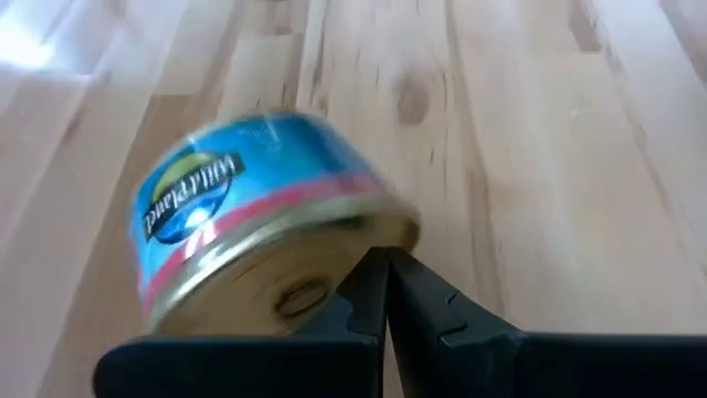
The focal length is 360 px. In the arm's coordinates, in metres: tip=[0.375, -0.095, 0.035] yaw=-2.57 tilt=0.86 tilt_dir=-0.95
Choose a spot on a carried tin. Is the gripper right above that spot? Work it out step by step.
Carried tin: pixel (266, 208)
Where the gripper would land: (388, 264)
Gap right in the picture: about -0.027 m
Gap up in the picture: about 0.000 m
Picture right, in the arm's axes = (cos(yaw), sin(yaw)) = (cos(-2.57), sin(-2.57)) = (-0.841, -0.541)
Picture up, in the arm's axes = (-sin(yaw), cos(yaw)) = (0.541, -0.841)
Move = gap right * picture right + gap up * picture up = -0.027 * (-0.841, -0.541) + 0.000 * (0.541, -0.841) = (0.023, 0.015) m
Target = tip + move = (0.375, -0.095) + (0.023, 0.015) = (0.398, -0.080) m
Distance to move = sqrt(0.023^2 + 0.015^2) = 0.027 m
Lined up (within 0.02 m)? 0.027 >= 0.02, so no
